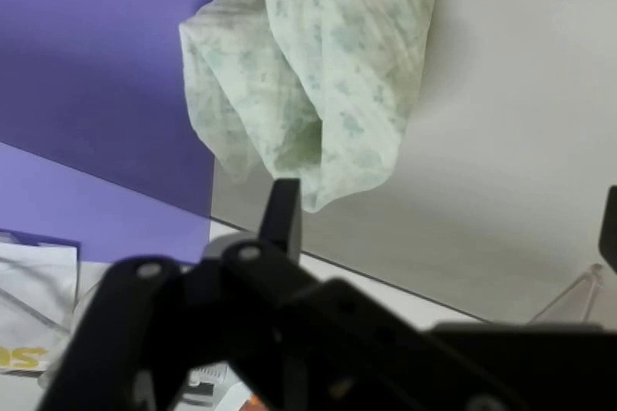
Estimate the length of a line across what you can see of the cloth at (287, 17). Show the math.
Physical size ≈ 12.5 cm
Edges: (211, 3), (425, 44)
Size in the image = √((425 - 211)² + (44 - 3)²) = 218 px
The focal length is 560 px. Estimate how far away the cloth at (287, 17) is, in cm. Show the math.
Depth = focal length · physical size / size in the image = 560 · 12.5 / 218 = 32.1 cm
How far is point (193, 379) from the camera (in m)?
0.529
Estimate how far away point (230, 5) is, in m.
0.324
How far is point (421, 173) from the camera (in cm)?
41.9
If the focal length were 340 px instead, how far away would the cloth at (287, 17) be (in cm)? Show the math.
Depth = focal length · physical size / size in the image = 340 · 12.5 / 218 = 19.5 cm
